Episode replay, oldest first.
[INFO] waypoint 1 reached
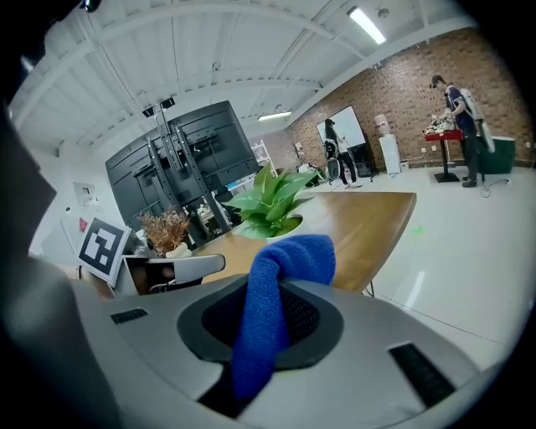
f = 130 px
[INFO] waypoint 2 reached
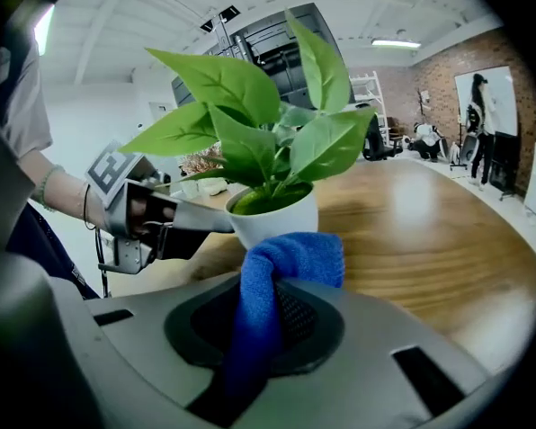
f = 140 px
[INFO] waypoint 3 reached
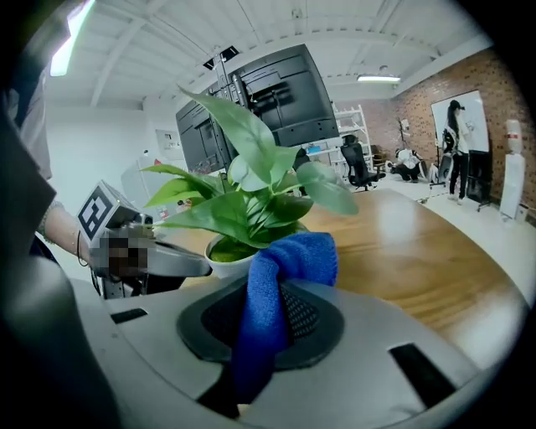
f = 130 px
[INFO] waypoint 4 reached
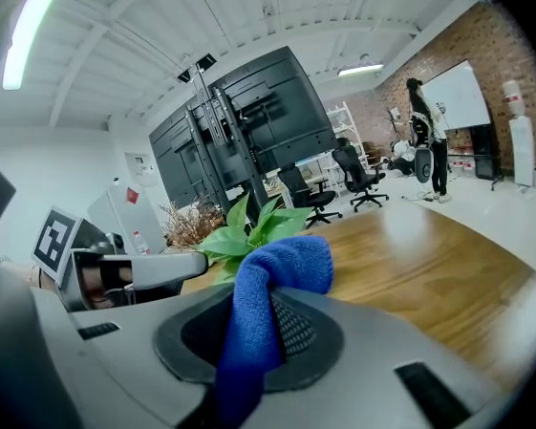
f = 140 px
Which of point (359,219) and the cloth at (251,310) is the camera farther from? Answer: point (359,219)
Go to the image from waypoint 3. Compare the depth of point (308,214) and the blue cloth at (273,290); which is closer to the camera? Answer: the blue cloth at (273,290)
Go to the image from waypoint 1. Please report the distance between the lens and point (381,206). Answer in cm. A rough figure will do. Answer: 27 cm
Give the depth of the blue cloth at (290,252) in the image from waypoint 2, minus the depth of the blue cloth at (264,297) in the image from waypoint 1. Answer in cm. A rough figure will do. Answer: 2 cm
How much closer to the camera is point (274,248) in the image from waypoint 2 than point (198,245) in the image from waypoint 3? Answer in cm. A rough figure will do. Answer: 27 cm
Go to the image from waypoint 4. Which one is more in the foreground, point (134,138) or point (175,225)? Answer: point (175,225)
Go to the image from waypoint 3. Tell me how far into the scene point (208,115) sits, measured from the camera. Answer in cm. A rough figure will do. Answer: 65 cm
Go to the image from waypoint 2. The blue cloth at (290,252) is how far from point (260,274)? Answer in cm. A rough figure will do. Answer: 3 cm
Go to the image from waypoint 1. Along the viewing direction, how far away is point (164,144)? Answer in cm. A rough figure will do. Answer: 64 cm
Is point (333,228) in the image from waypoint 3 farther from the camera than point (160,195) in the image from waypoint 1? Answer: no
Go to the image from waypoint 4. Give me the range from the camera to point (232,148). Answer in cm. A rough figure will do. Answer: 72 cm
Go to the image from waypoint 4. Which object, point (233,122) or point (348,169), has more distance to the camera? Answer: point (348,169)
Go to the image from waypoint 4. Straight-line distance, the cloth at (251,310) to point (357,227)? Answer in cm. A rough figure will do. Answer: 42 cm
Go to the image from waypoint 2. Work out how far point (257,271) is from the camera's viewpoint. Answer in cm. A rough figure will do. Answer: 9 cm
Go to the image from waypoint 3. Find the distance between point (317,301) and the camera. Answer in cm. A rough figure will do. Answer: 6 cm
